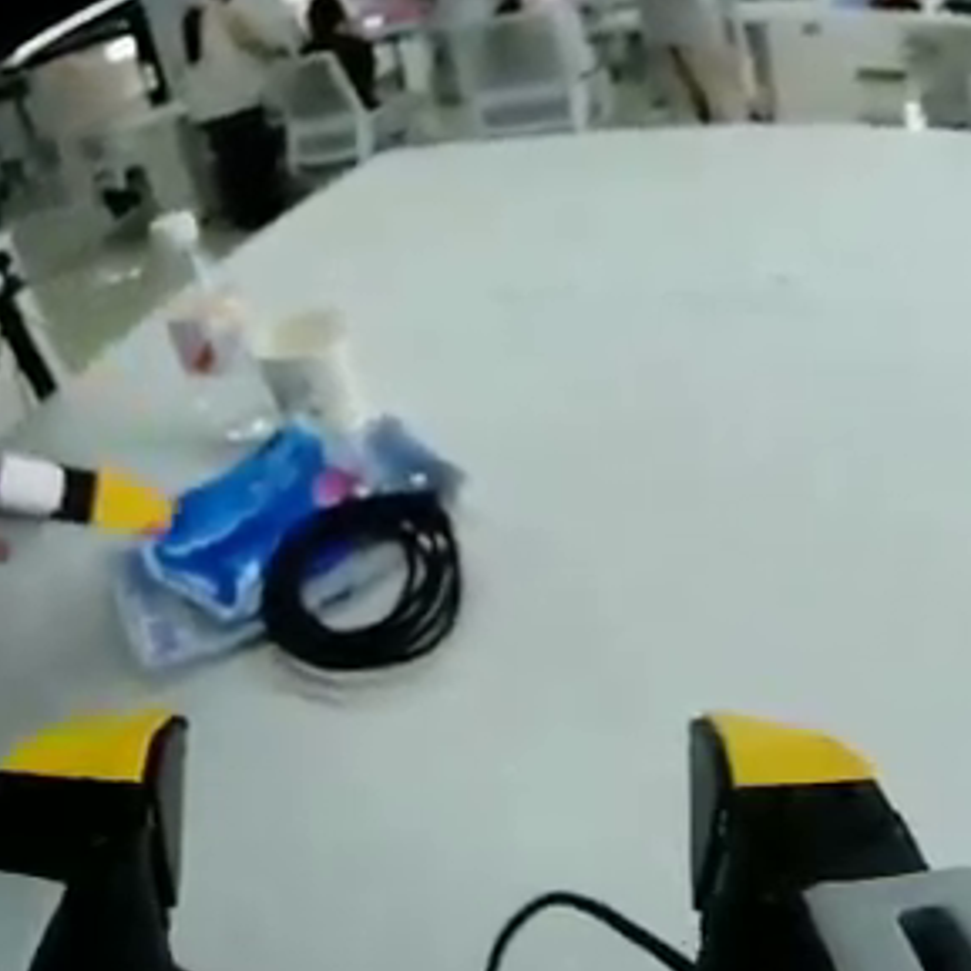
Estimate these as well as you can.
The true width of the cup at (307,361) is 6 centimetres.
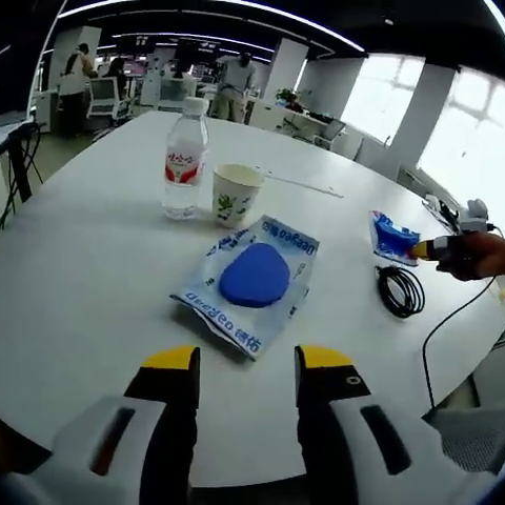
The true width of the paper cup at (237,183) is 6 centimetres.
